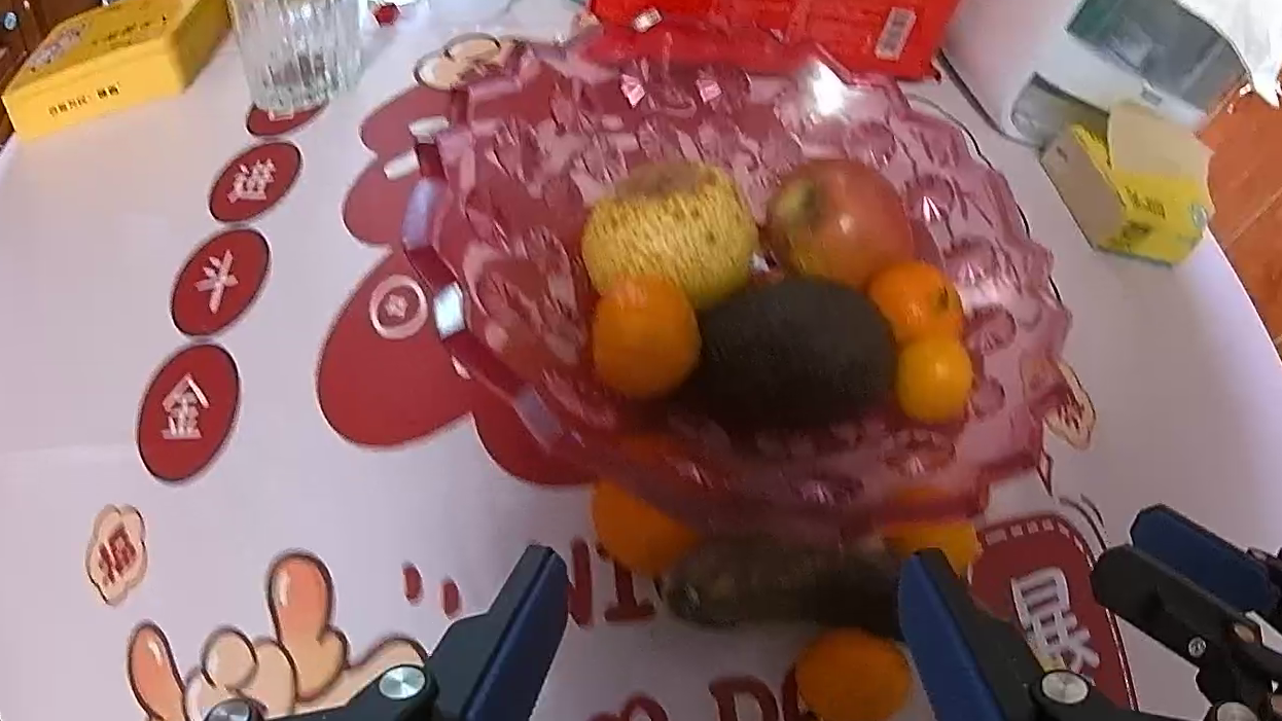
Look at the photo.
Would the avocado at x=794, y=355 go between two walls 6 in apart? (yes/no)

yes

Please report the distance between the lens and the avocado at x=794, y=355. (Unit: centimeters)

21.2 cm

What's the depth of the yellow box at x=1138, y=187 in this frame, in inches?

15.5 in

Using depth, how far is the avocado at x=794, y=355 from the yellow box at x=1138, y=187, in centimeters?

37.7 cm

